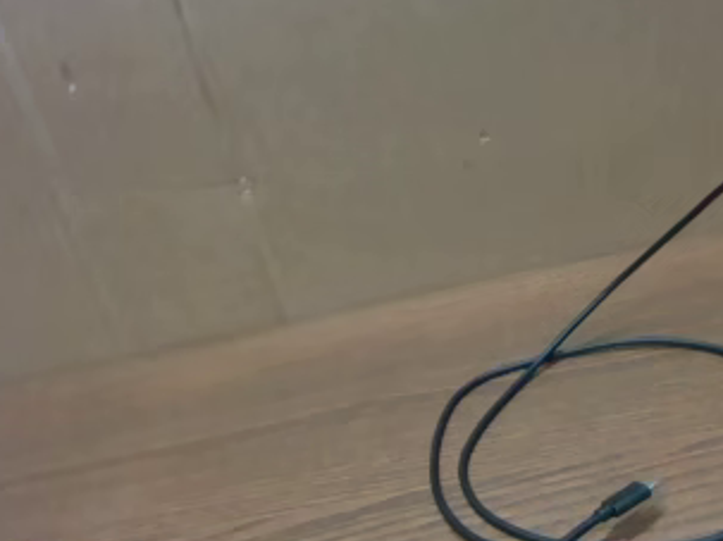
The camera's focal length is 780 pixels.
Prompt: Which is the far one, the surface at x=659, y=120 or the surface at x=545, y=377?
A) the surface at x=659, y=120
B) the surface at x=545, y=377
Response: A

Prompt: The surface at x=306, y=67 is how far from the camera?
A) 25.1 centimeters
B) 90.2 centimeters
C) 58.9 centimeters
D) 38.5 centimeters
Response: C

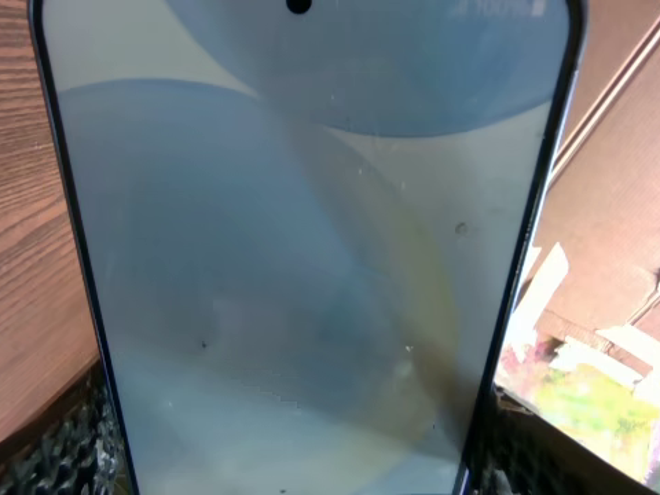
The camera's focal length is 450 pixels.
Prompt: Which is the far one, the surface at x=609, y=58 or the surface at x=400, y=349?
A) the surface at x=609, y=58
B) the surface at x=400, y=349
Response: A

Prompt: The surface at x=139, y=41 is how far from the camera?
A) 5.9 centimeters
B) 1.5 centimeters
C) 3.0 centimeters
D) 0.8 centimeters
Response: A

